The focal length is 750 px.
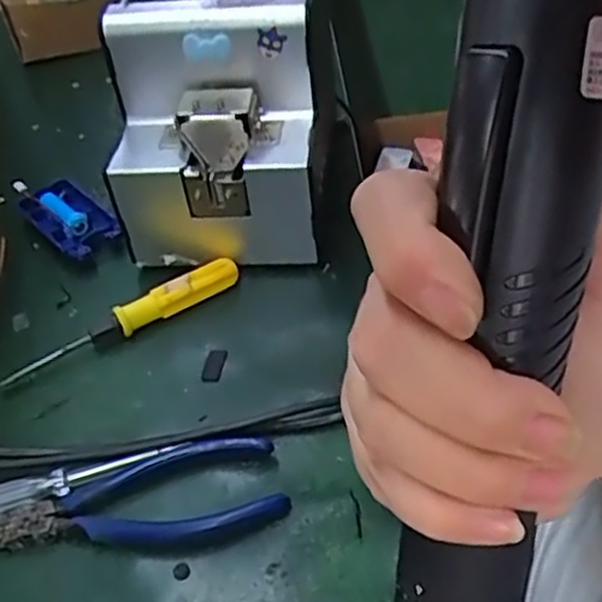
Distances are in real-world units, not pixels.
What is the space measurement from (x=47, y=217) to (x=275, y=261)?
6.91 inches

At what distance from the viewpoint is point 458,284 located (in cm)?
16.7

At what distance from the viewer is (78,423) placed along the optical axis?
0.42 meters

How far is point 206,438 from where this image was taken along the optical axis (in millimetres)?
391

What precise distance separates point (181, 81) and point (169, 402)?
0.20m

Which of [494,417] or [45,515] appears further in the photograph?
[45,515]

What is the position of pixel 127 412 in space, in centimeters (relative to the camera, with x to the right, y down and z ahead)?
(-9.8, 6.3, 42.1)

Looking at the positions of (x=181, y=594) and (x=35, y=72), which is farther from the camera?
(x=35, y=72)

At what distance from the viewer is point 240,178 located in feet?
1.47

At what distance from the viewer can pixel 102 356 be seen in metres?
0.45

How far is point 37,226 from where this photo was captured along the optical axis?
0.53 metres

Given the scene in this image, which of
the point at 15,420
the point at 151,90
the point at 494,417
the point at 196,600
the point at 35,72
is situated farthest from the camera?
the point at 35,72

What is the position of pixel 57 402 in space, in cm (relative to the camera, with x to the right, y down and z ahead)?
(-14.2, 5.9, 43.6)

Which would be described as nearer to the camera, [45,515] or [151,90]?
[45,515]

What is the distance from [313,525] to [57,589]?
12.4cm

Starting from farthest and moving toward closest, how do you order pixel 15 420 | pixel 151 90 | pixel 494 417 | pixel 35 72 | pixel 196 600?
pixel 35 72
pixel 151 90
pixel 15 420
pixel 196 600
pixel 494 417

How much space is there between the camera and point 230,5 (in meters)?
0.45

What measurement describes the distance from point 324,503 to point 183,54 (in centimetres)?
27.7

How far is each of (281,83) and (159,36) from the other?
0.08m

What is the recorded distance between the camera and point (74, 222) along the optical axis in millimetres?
539

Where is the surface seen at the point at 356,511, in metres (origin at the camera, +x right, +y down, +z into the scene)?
(0.027, 0.101, 0.358)

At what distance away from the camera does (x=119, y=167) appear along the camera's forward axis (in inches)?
17.67

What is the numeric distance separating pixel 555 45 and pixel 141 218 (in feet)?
1.14
